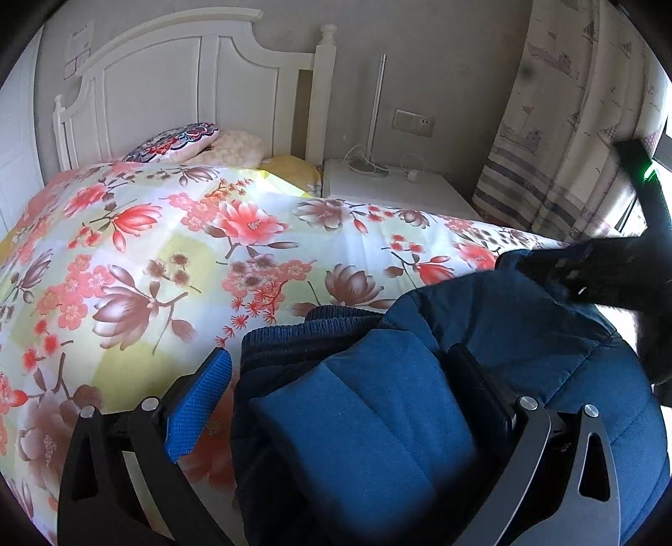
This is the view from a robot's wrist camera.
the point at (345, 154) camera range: 37 inches
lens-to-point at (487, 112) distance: 31 inches
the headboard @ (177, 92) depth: 26 inches
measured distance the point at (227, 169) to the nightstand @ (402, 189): 24 inches
